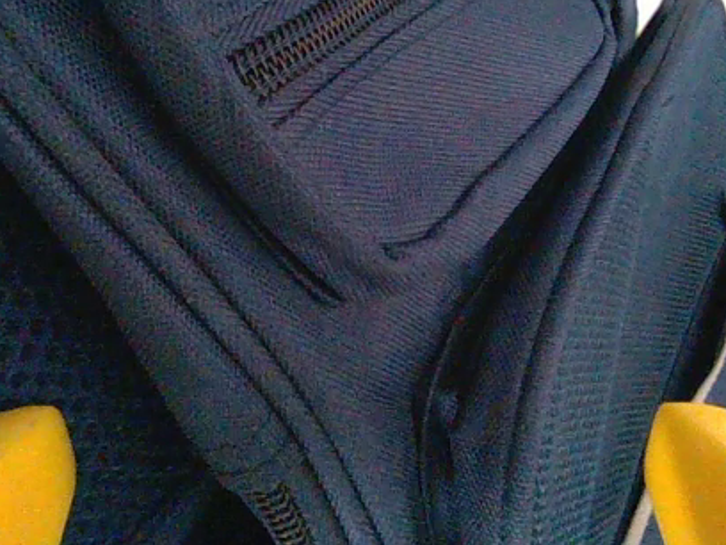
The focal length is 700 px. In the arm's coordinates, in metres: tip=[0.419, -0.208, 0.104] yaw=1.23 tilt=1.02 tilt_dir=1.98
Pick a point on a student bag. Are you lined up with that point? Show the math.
Student bag: at (454, 111)
Spot straight below the gripper: (318, 435)
Gap right in the picture ≈ 0.029 m
Gap up in the picture ≈ 0.052 m
Picture right, in the arm's axes = (cos(yaw), sin(yaw)) = (cos(1.23), sin(1.23)) = (0.334, 0.942)
Picture up, in the arm's axes = (-sin(yaw), cos(yaw)) = (-0.942, 0.334)
Move = gap right · picture right + gap up · picture up = 0.029 · (0.334, 0.942) + 0.052 · (-0.942, 0.334) = (-0.039, 0.045) m
Goal = tip + move = (0.419, -0.208) + (-0.039, 0.045) = (0.380, -0.163) m
Distance to move = √((-0.039)² + 0.045²) = 0.060 m
Lined up (within 0.02 m)? 0.060 ≥ 0.02, so no
